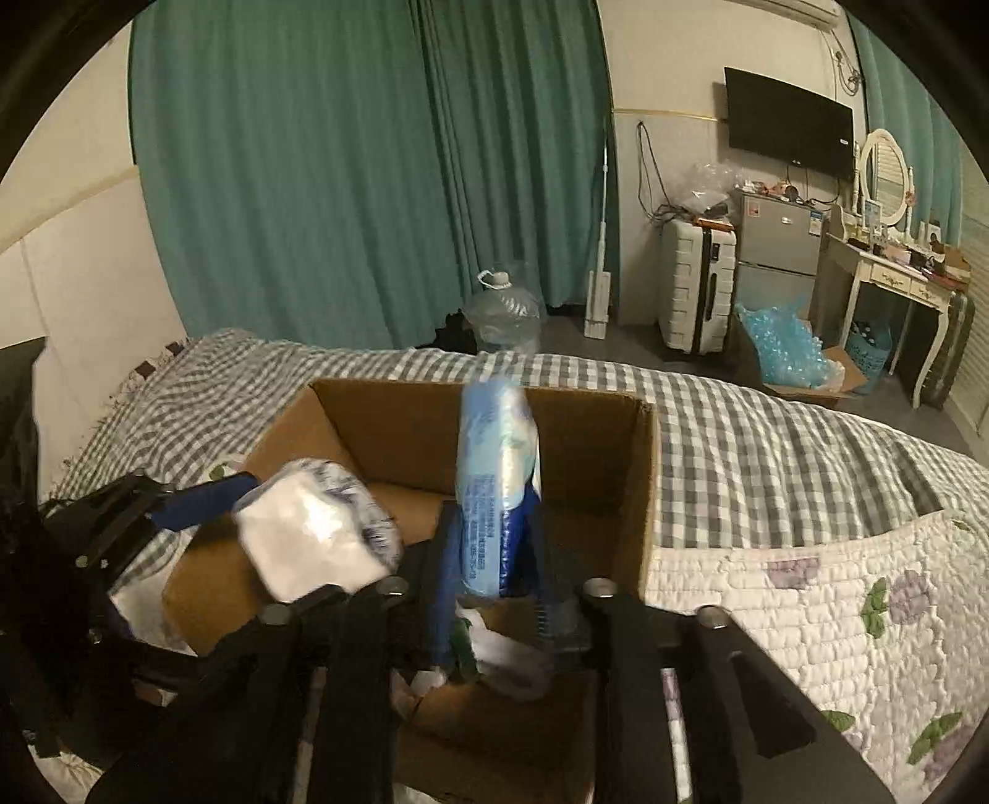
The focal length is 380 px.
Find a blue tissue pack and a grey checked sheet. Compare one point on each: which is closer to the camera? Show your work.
Blue tissue pack: pixel (499, 490), depth ~ 11.6 cm
Grey checked sheet: pixel (753, 470), depth ~ 24.7 cm
Compare the depths: 11.6 < 24.7
Closer: blue tissue pack
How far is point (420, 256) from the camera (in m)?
1.627
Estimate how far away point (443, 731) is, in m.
0.152
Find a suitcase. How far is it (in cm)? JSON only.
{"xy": [695, 283], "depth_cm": 129.9}
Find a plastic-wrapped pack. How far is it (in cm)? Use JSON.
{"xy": [791, 359], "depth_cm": 96.8}
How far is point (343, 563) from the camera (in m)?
0.131
